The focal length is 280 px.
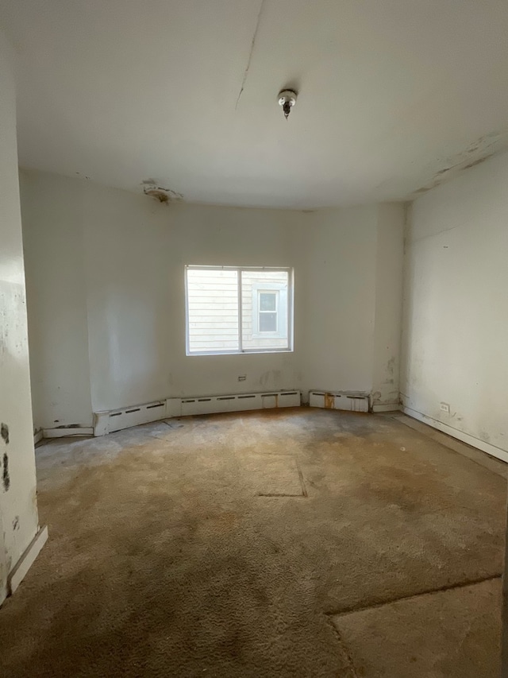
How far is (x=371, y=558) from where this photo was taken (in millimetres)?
1486

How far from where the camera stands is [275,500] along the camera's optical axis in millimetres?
1965

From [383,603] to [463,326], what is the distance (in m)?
2.51

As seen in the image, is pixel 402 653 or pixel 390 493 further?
pixel 390 493

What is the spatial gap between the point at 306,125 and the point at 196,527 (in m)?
2.75

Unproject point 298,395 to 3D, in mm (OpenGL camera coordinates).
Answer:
(623, -783, -3951)

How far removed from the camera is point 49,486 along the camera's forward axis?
7.01ft

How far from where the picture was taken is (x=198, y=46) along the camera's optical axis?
1425mm

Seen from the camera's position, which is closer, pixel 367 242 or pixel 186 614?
pixel 186 614

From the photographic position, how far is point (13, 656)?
3.47ft

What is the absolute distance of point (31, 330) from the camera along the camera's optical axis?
280cm

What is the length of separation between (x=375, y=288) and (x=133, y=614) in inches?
144

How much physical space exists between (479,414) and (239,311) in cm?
280

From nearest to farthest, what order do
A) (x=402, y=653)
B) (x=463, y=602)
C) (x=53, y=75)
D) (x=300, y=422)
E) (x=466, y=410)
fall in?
(x=402, y=653), (x=463, y=602), (x=53, y=75), (x=466, y=410), (x=300, y=422)

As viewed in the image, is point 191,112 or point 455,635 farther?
point 191,112

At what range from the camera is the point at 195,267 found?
366 centimetres

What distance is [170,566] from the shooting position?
1444mm

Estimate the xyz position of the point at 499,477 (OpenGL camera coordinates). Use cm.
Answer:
(192, -108, -223)

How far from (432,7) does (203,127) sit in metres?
1.40

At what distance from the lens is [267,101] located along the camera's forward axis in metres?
1.79

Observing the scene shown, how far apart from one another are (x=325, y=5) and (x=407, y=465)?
2.94 metres

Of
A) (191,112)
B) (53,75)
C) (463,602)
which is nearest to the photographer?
(463,602)

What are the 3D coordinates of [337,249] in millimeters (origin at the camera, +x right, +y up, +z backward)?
(1105, 1183, -3750)
